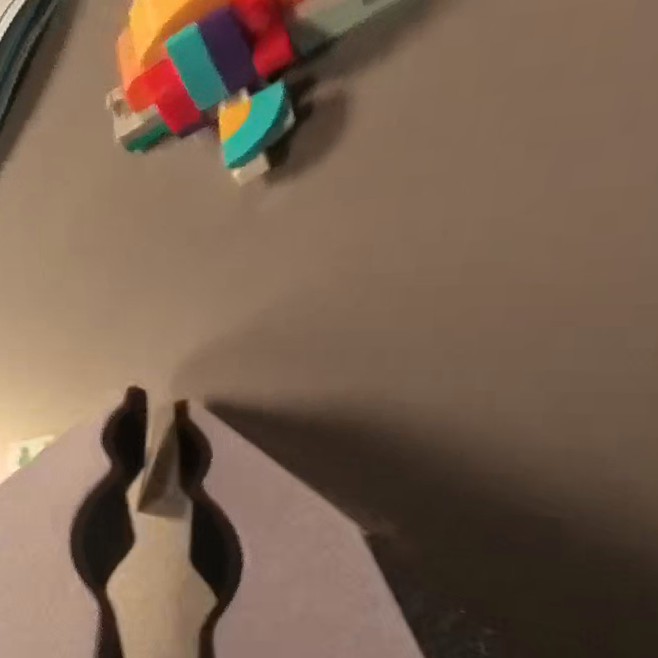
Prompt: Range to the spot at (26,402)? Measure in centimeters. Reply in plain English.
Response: The spot at (26,402) lies at roughly 16.9 cm from the camera.

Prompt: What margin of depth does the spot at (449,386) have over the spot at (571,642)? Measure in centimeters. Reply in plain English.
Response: Taking the spot at (571,642) as the reference, the spot at (449,386) is farther away by 2.3 cm.

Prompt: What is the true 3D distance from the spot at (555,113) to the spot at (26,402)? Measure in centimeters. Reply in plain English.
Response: The real-world distance between the spot at (555,113) and the spot at (26,402) is approximately 13.5 cm.

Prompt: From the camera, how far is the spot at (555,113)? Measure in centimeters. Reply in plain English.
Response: The spot at (555,113) sits 15.4 cm from the camera.

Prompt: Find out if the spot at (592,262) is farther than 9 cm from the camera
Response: yes

